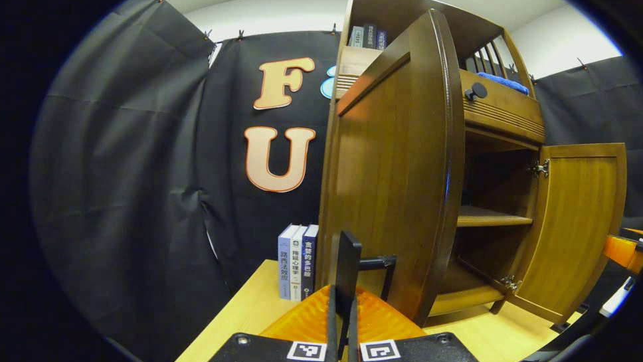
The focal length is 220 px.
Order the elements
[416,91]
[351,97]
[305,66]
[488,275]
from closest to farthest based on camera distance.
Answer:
1. [416,91]
2. [351,97]
3. [488,275]
4. [305,66]

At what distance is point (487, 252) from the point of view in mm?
528

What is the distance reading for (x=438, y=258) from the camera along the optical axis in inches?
3.77

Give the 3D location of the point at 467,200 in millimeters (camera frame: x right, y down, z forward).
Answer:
(559, 87, 673)

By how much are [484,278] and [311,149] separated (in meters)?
0.887

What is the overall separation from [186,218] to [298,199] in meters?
0.526

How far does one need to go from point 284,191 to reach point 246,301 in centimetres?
54.1

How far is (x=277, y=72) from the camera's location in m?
0.885

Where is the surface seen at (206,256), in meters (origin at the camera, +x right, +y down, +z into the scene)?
(-0.560, 0.398, 0.850)

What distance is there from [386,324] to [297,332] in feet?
0.140

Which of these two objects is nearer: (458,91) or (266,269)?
(458,91)

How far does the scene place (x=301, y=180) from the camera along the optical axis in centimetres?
90.5

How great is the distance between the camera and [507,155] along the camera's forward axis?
0.474m

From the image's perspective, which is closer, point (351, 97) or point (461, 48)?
point (351, 97)

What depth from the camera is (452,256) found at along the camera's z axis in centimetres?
70.5

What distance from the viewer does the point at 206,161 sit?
898 millimetres

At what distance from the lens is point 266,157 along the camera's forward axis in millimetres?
911

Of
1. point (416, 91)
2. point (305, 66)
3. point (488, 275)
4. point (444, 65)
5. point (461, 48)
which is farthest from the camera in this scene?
point (305, 66)

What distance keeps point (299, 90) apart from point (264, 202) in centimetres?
59.6

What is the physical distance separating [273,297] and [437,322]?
1.706 feet

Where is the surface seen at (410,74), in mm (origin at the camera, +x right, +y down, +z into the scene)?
(64, -92, 131)

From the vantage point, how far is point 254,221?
3.160ft

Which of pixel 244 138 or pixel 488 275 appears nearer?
pixel 488 275
